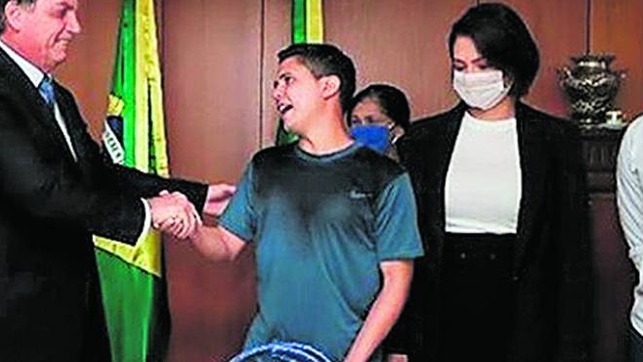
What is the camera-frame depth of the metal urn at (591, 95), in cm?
360.0
